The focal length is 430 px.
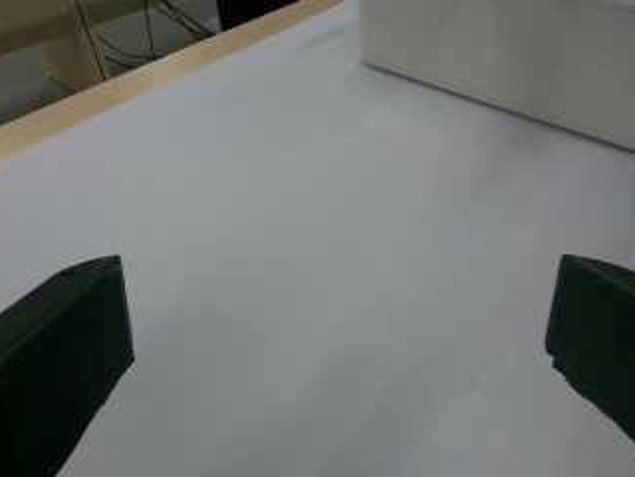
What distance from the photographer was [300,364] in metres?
0.205

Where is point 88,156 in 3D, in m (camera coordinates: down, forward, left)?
(-0.064, 0.325, 0.177)

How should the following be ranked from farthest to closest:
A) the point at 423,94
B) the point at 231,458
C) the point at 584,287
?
the point at 423,94 → the point at 231,458 → the point at 584,287

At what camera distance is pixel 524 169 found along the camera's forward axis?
31.0cm

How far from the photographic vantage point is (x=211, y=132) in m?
0.348

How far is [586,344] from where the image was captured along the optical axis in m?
0.085

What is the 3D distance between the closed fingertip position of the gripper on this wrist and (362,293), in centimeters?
12.5

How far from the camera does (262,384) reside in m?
0.197

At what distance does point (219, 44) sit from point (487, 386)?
47.6 centimetres

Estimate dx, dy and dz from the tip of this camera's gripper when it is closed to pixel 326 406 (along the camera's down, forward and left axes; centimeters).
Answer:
(6.7, 7.7, 0.2)

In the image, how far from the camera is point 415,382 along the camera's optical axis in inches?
7.85

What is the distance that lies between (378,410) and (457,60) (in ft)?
0.954

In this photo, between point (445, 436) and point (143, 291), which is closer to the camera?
point (445, 436)

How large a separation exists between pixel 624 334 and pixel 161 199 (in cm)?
26.8

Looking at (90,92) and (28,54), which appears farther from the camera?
(28,54)

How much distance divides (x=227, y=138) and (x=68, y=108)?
0.193 m

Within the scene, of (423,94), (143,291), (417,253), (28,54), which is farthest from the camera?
(28,54)

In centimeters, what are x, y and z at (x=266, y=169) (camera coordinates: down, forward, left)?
(-5.0, 31.2, 3.7)

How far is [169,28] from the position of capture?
71.74 inches

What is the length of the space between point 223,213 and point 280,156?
72 mm

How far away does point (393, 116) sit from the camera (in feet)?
1.192

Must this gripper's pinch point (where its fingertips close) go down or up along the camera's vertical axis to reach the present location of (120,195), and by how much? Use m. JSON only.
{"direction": "up", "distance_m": 0.037}

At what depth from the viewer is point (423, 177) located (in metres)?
0.305

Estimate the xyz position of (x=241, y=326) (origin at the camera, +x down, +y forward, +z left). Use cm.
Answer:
(4.5, 21.9, 3.9)

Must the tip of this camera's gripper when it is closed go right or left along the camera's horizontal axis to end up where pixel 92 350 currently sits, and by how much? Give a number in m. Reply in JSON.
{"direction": "left", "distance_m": 0.046}

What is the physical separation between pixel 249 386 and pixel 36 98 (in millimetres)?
2041

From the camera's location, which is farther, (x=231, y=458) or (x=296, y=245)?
(x=296, y=245)
